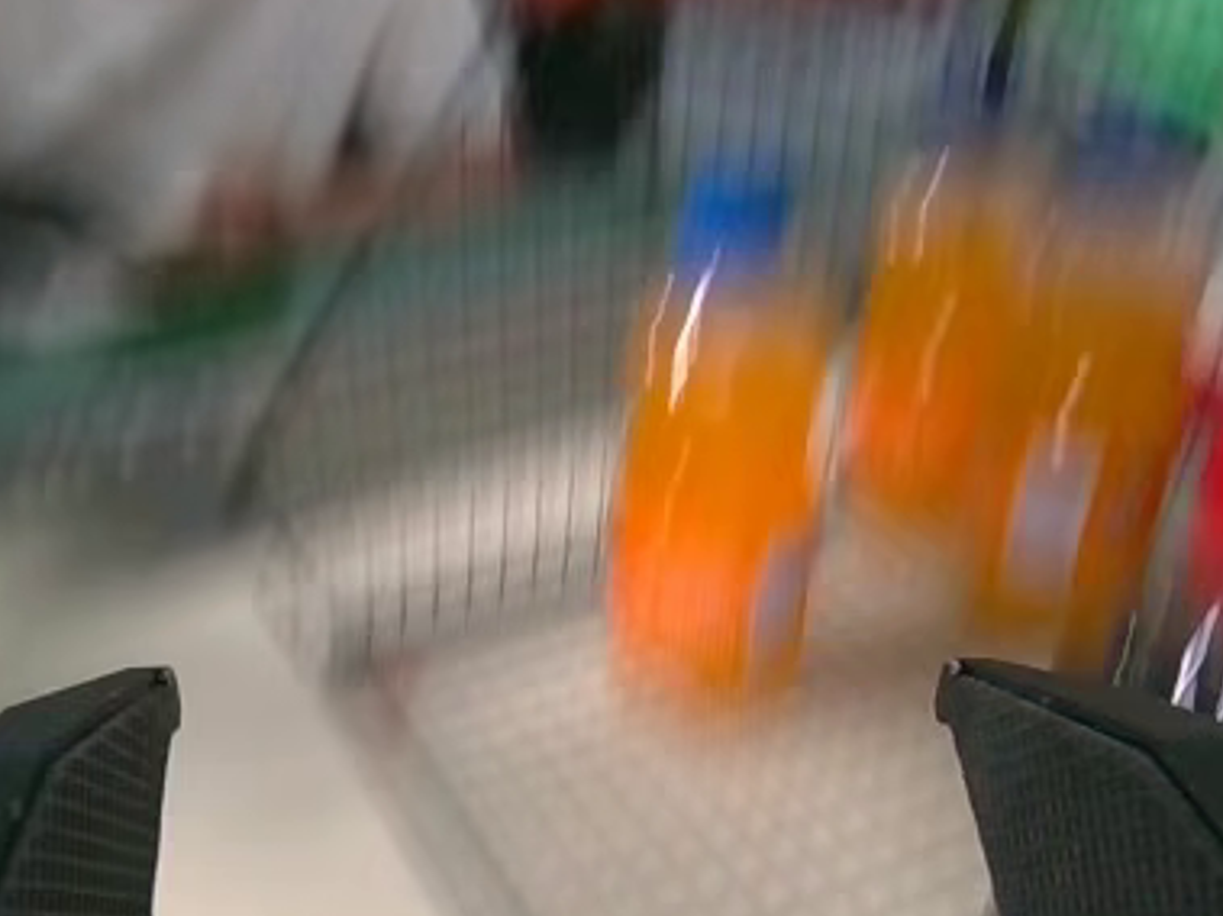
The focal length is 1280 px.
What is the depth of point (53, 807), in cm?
7.5
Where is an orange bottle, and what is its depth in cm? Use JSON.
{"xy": [727, 449], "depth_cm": 36.0}
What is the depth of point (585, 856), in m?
0.345
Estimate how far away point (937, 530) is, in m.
0.439
